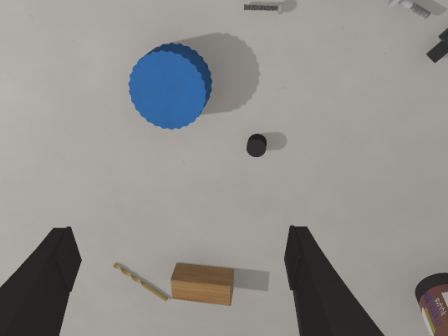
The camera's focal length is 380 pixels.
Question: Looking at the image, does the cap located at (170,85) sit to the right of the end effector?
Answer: No.

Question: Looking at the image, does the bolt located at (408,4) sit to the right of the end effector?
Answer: Yes.

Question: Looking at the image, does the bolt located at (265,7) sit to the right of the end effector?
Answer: Yes.

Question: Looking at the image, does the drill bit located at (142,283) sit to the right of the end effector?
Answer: No.

